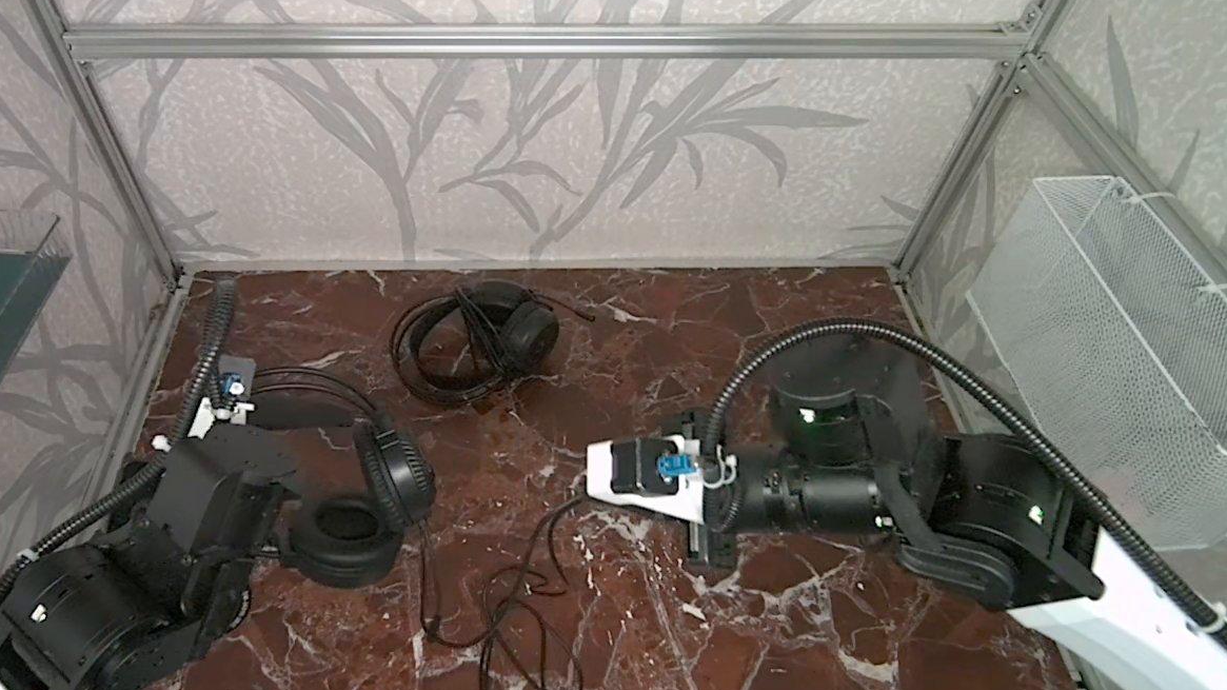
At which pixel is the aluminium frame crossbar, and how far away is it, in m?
(931, 43), 0.958 m
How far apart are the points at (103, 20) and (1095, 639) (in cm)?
111.7
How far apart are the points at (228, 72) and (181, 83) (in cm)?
6.8
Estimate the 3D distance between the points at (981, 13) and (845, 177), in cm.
27.1
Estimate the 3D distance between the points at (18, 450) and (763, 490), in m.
0.847
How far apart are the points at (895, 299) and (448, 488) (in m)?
0.771
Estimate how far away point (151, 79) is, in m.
1.018
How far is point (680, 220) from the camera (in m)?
1.224
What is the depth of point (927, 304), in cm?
124.4
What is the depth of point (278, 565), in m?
0.687
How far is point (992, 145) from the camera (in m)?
1.066
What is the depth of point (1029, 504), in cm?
39.1
